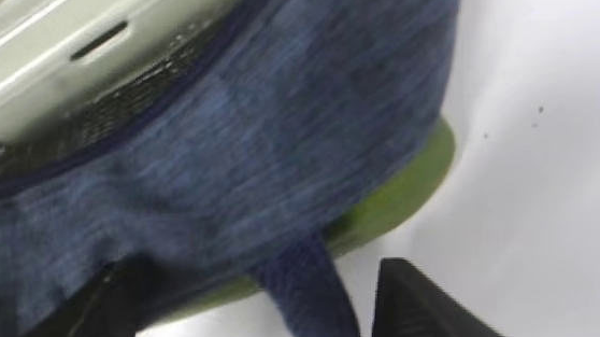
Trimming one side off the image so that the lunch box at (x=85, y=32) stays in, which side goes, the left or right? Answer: Right.
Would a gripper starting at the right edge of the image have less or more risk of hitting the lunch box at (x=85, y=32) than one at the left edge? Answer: Less.
